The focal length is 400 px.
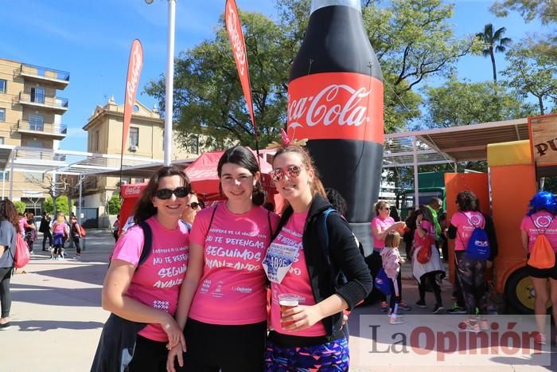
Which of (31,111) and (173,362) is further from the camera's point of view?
(31,111)

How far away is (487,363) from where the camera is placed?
3.89m

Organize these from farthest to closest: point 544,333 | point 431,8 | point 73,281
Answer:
point 431,8 → point 73,281 → point 544,333

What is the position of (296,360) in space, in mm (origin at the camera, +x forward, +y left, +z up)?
(1754, -79, -767)

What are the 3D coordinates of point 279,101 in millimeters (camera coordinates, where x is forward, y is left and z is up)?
(17109, -51, 3619)

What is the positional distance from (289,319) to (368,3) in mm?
18064

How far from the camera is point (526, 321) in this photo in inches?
204

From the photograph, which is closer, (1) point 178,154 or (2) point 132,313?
(2) point 132,313

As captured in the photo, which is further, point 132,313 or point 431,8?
point 431,8

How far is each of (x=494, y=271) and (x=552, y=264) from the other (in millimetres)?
1484

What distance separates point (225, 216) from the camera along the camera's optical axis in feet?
6.49

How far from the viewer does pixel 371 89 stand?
607 cm

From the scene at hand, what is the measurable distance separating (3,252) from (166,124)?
317 cm

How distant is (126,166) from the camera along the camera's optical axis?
15656mm

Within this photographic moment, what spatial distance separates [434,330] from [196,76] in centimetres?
1517

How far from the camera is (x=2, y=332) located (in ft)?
16.3

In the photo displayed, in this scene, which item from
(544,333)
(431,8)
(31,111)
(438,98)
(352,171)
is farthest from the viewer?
(31,111)

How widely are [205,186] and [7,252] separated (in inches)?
105

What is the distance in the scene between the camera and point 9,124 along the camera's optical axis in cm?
3916

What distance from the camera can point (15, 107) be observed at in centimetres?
3962

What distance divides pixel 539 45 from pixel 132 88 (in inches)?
548

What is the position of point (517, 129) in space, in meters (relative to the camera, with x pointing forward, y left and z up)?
(8.73, -5.23, 1.24)

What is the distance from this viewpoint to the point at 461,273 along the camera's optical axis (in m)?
5.04
